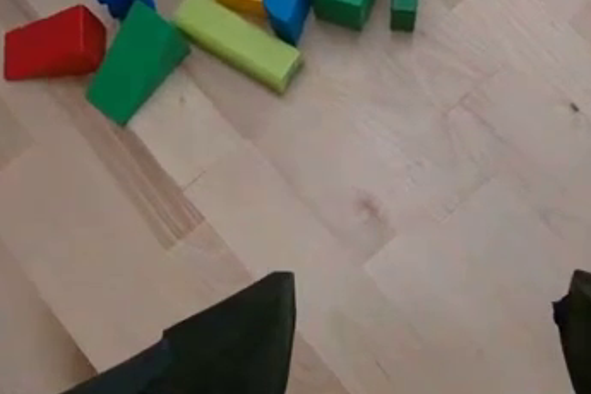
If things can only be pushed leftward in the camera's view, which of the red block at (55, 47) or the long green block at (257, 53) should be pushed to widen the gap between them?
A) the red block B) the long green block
A)
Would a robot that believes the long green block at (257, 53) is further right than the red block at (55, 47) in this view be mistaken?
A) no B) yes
A)
